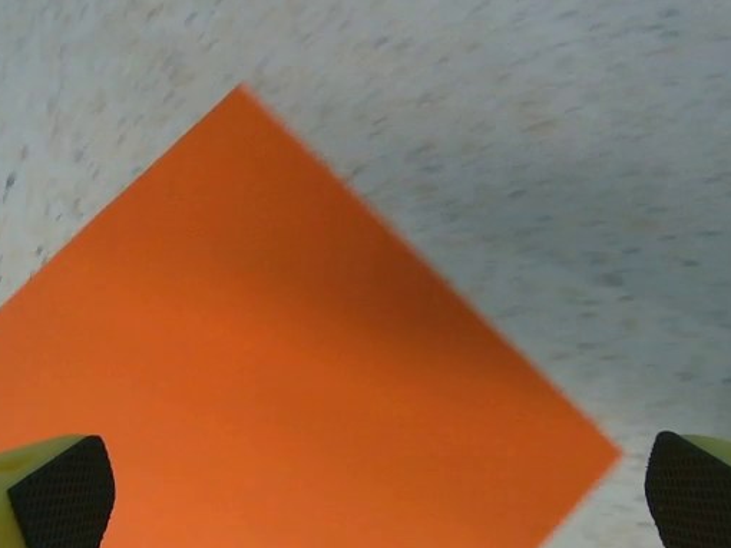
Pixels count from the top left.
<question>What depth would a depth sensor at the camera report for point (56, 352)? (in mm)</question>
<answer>200</answer>
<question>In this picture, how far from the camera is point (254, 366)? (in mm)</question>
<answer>197</answer>
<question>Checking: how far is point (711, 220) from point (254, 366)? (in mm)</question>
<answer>170</answer>
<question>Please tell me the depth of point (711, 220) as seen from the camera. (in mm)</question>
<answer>197</answer>
